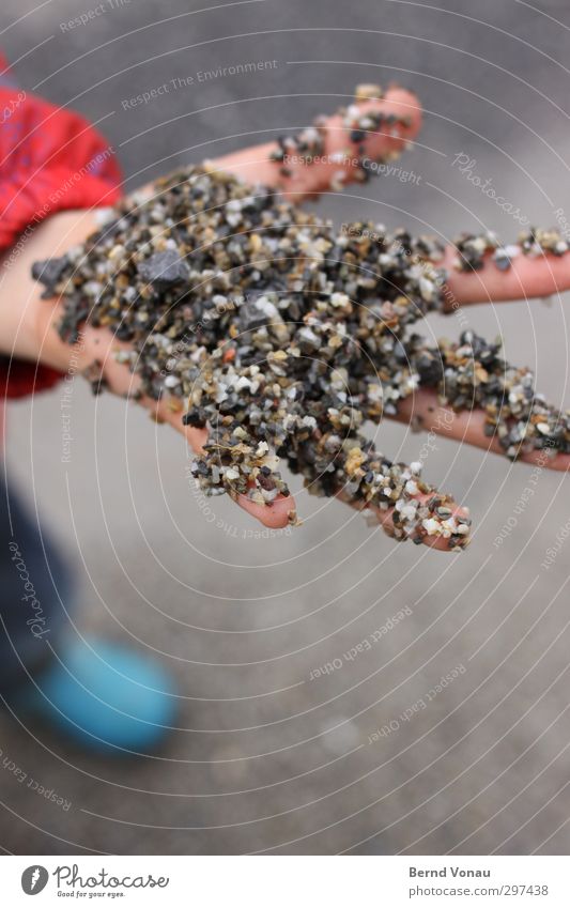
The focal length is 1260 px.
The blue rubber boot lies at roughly 0.717 m from the camera.
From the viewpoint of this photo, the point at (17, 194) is 0.590 m away.
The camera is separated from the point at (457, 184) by 0.828 m.
